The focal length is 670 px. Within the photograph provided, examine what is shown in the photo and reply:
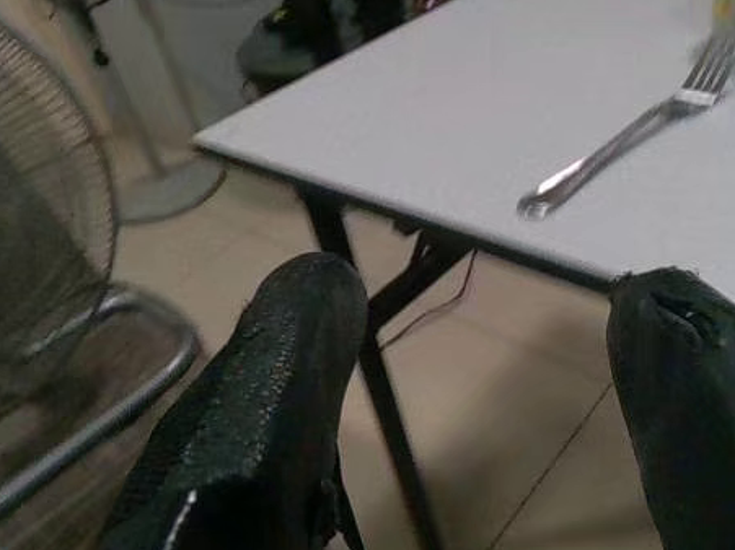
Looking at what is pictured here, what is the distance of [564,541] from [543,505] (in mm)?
56

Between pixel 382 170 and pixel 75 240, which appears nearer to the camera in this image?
pixel 382 170

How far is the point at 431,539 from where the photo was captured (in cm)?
84.6

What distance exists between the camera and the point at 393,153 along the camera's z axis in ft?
1.454

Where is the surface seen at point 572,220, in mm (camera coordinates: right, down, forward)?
(105, -28, 335)

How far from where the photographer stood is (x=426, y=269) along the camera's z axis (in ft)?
2.232

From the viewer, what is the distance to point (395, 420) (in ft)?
2.428

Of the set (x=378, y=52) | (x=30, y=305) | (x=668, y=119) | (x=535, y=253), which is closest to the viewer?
(x=535, y=253)

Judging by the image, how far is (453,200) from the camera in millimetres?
376

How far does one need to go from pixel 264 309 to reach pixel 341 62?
564mm

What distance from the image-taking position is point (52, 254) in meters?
0.690

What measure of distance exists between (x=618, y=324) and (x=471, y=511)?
918 mm

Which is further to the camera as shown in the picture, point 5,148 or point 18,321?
point 18,321

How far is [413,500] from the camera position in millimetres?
805

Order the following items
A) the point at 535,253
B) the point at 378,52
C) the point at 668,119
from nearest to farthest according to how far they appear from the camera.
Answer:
the point at 535,253
the point at 668,119
the point at 378,52

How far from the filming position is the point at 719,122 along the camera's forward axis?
0.367m

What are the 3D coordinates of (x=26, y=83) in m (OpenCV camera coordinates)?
(-0.299, -0.170, 0.609)

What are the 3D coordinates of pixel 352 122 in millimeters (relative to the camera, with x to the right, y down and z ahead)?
(-11, -114, 500)

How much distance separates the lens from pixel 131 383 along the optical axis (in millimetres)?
748

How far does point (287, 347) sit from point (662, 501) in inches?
1.95

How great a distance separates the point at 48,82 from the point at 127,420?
13.40 inches

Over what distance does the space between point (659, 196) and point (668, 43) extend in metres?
0.195

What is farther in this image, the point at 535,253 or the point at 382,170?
the point at 382,170
